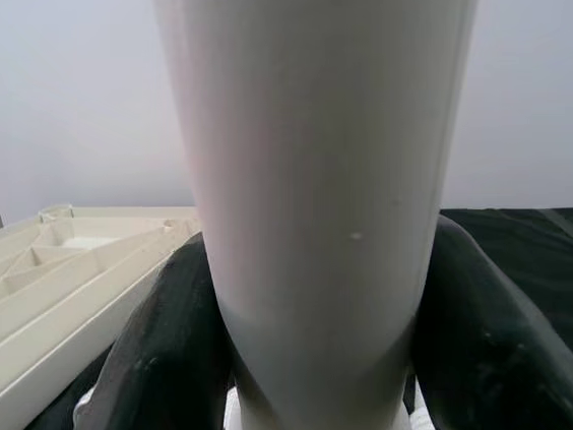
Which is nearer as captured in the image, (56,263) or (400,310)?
(400,310)

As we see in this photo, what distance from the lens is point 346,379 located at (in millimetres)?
64

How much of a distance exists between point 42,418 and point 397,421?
11.75 inches

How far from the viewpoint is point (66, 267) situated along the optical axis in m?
0.467

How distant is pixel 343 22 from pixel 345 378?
0.050 meters

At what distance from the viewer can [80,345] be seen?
0.334 m

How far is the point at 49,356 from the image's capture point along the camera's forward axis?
0.308 meters

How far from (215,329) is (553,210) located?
57.3 centimetres

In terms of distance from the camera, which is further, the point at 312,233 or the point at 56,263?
the point at 56,263

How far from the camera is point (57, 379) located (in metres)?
0.311

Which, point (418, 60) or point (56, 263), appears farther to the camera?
point (56, 263)

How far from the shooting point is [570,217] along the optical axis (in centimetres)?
51.8

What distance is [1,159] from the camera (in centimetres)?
74.6

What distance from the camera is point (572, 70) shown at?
48.3cm

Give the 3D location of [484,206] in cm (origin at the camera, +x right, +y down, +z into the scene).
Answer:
(25.7, -1.1, 54.2)

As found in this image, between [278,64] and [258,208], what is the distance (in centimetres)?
1.8

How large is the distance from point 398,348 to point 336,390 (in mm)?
12

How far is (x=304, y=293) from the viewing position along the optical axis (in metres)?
0.055

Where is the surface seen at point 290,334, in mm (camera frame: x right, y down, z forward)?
(0, 17, 59)

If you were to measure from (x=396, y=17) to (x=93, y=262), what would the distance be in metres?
0.519

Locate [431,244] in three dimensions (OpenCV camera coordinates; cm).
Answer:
(2.2, 0.4, 6.3)
